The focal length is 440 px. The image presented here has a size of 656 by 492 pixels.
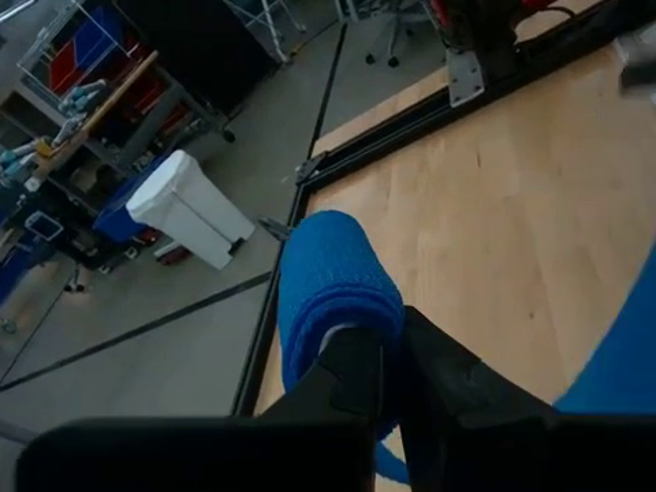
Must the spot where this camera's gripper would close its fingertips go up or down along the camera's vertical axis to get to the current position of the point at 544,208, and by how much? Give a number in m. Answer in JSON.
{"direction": "up", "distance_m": 0.058}

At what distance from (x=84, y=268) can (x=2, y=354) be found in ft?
4.228

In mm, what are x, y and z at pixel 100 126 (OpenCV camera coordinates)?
(-1777, -936, 3533)

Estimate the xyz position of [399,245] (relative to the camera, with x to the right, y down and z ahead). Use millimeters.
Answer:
(88, -1, 540)

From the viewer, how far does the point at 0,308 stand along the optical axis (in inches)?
178.19

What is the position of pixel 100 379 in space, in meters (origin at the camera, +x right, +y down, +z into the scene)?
(-1.383, 0.812, 2.734)

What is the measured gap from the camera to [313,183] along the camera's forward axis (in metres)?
0.760

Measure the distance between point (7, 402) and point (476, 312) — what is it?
13.905 feet

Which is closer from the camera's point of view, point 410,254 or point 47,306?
point 410,254

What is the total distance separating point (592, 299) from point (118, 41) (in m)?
4.871

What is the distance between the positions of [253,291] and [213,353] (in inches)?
13.80

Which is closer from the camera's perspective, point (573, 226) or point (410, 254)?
point (573, 226)

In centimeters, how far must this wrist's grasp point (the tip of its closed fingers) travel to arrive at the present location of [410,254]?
41.6

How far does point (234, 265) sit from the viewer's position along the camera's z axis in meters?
2.578

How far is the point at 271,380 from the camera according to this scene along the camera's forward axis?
53.5 centimetres

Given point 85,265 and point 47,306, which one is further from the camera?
point 47,306

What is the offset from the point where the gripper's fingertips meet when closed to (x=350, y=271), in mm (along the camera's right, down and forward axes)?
(-10, -14, -5)

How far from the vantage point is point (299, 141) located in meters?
3.000

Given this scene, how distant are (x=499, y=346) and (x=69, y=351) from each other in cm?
373.1

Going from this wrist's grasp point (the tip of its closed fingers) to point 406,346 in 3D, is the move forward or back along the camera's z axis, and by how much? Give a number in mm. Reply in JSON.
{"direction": "back", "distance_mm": 24}

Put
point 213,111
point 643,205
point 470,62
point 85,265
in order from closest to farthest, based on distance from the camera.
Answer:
point 643,205
point 470,62
point 85,265
point 213,111

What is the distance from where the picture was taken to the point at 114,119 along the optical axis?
364.8cm

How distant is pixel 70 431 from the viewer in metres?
0.036

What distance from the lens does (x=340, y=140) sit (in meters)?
0.806

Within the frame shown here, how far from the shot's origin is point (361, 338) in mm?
84

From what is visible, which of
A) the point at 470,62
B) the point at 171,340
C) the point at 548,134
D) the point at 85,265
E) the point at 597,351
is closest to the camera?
the point at 597,351

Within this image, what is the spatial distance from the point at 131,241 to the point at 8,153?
1038 mm
